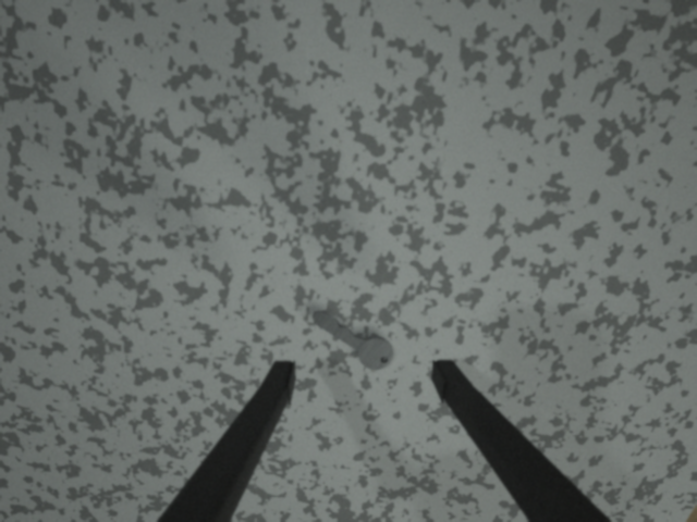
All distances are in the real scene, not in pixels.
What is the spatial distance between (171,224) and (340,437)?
0.488 ft

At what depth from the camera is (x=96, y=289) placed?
0.168m

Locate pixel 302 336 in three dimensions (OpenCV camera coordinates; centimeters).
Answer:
(-2.5, 4.0, 17.4)

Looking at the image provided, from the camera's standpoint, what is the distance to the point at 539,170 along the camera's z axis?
0.152 metres

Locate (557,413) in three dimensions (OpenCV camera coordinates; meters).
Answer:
(0.118, 0.087, 0.185)

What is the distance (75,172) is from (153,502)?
7.83 inches

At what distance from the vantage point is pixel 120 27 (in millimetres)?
138

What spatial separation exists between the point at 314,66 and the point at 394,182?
61mm

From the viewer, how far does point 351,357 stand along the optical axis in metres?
0.177

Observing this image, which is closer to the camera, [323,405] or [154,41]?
[154,41]

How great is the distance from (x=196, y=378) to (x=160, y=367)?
2.0cm

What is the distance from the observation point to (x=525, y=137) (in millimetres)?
148

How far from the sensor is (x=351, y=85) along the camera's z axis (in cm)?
14.3

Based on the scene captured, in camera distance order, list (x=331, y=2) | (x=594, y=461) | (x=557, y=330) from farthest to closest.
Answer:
(x=594, y=461)
(x=557, y=330)
(x=331, y=2)

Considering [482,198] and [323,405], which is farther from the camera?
[323,405]

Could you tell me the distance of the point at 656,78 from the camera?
5.58 inches

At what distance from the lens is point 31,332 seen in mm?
174
